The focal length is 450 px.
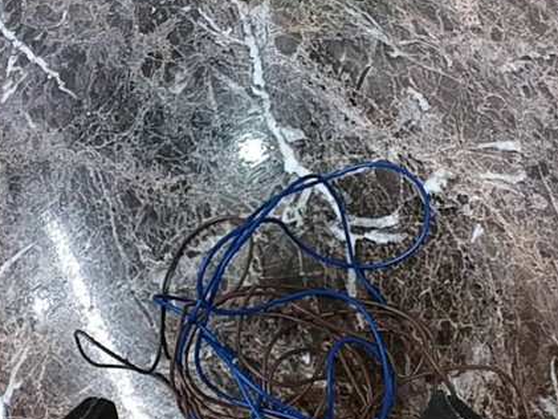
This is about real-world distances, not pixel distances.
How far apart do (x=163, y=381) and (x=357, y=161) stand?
0.460ft

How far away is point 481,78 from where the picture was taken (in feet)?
0.719

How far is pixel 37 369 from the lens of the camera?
0.696 ft

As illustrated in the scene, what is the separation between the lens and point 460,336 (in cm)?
18.3

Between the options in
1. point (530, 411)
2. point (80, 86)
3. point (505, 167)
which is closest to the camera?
point (530, 411)

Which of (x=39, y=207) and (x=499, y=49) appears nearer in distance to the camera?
(x=499, y=49)

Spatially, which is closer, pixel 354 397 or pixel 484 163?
pixel 354 397

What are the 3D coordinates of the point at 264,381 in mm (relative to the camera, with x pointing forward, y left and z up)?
(180, 6, -71)

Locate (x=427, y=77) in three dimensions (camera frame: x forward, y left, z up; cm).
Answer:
(22.5, -7.9, 6.9)

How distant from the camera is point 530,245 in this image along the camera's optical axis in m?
0.189

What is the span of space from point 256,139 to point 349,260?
0.078 meters

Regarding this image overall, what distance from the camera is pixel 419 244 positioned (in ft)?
0.644

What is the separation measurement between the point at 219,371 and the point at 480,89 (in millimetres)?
191

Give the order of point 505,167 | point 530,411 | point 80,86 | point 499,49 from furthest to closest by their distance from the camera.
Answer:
point 80,86 > point 499,49 > point 505,167 > point 530,411

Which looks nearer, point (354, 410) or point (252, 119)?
point (354, 410)

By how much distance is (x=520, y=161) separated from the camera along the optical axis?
0.202 m

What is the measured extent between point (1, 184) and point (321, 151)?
7.95 inches

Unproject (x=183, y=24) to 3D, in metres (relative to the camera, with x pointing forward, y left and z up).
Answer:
(0.267, 0.060, 0.117)

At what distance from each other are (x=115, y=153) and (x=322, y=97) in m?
0.119

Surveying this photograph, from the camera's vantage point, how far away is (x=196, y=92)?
0.811ft

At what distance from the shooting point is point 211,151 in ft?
0.765

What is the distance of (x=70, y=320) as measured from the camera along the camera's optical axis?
21.8 centimetres

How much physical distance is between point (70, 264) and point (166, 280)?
2.35 inches
